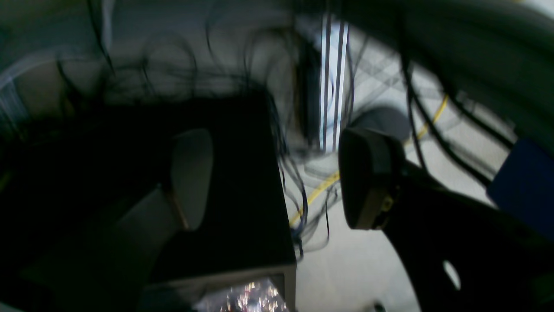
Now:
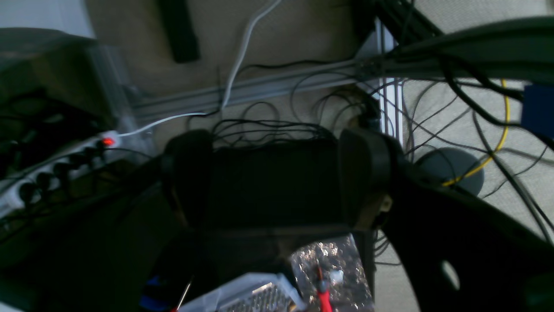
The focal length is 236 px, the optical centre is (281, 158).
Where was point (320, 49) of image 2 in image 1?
out of view
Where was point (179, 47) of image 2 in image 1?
out of view
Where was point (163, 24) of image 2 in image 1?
out of view
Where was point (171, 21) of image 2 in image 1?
out of view
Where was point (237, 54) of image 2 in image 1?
out of view
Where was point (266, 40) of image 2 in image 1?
out of view
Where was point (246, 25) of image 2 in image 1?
out of view
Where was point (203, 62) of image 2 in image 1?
out of view
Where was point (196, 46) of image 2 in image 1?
out of view
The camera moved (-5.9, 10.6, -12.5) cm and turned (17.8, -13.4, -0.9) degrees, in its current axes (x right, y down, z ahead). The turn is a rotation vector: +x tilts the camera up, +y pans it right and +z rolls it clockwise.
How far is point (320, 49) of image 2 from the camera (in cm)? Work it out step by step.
Match in image 1: out of view, so can't triangulate
Depth by eye ≈ 45.7 cm
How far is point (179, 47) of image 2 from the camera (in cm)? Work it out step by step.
Match in image 1: out of view, so can't triangulate
Depth by eye ≈ 49.5 cm
